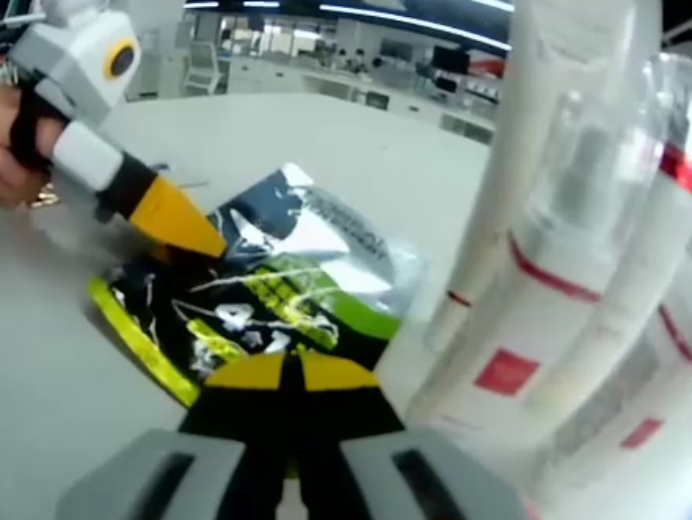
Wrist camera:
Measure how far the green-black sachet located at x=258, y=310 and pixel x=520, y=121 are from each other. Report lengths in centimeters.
13.2 centimeters
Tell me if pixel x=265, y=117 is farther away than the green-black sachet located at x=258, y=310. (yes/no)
Yes
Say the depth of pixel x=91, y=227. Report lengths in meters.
0.165 meters
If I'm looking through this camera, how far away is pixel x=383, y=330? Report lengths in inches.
6.2 inches
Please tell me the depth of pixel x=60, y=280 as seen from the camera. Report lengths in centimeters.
12.3 centimeters
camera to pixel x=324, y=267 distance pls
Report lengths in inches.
6.8 inches
